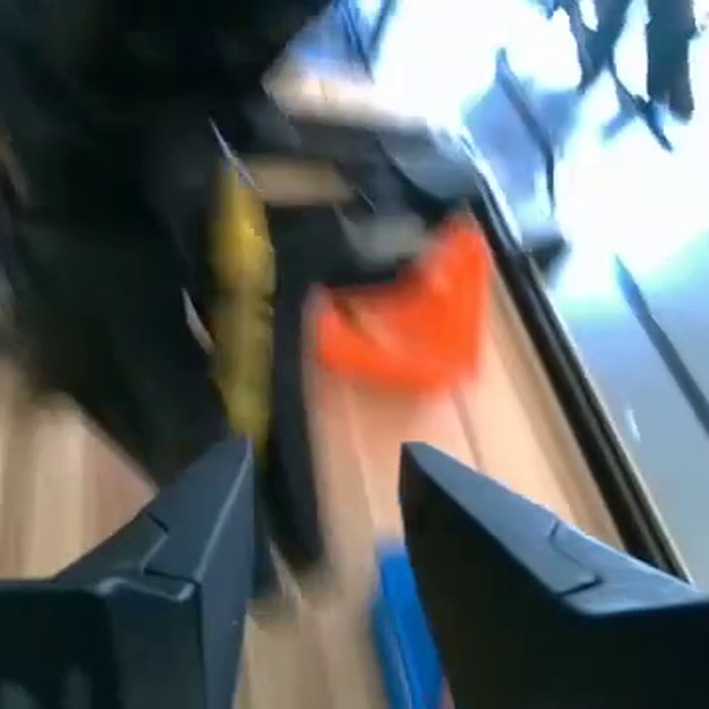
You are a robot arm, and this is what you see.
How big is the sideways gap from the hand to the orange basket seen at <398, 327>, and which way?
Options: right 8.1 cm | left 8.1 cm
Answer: right 8.1 cm
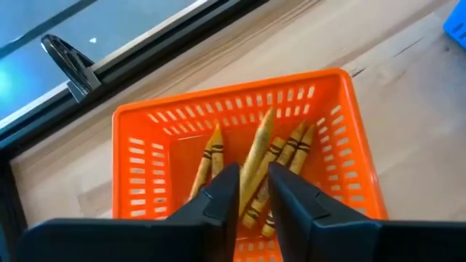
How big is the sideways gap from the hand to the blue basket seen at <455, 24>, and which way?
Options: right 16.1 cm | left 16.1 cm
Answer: right 16.1 cm
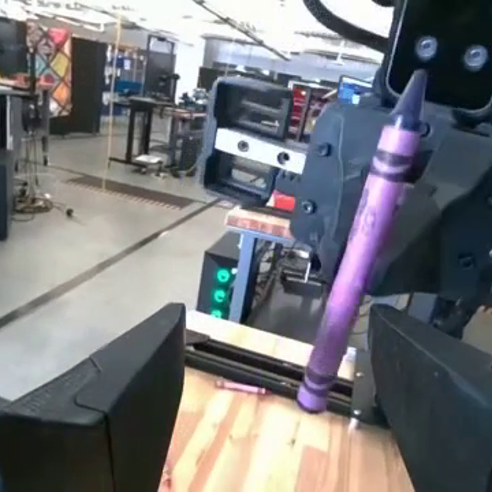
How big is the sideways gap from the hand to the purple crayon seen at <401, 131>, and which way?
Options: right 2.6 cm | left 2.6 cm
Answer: right 2.6 cm
